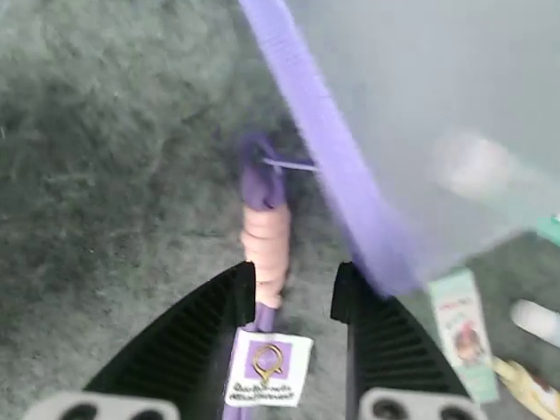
[INFO] depth of the spot at (424, 155): 15.4 centimeters.
[INFO] depth at the spot at (478, 310): 16.8 centimeters.
[INFO] farther from camera (the spot at (156, 302) vs the spot at (436, 407)): The spot at (156, 302).
[INFO] the spot at (181, 183) depth from viewpoint: 15.8 centimeters.
[INFO] camera-to-spot at (80, 168) distance: 15.6 centimeters.
[INFO] the spot at (80, 168) distance from the spot at (448, 136): 14.1 centimeters.
[INFO] the spot at (448, 136) depth value: 15.2 centimeters.
